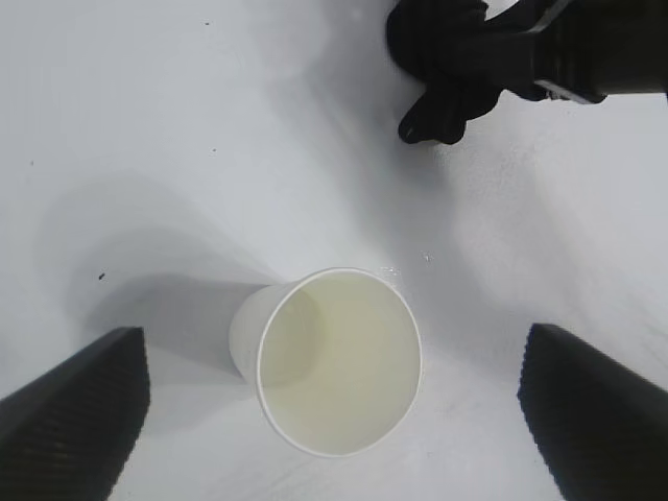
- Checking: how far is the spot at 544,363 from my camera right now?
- roughly 11.3 centimetres
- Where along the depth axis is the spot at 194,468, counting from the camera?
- roughly 24.1 centimetres
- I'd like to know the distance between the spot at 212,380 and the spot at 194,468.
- roughly 3.8 centimetres
